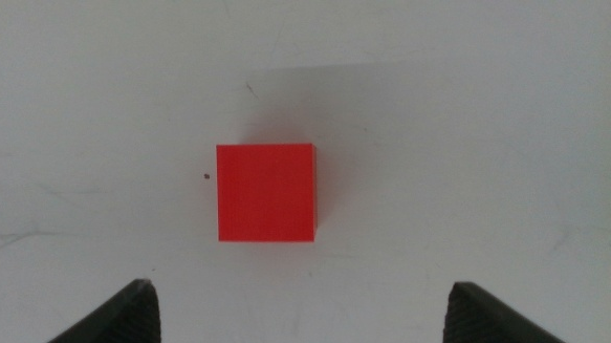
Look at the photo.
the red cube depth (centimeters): 24.3
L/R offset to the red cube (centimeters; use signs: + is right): -1.2
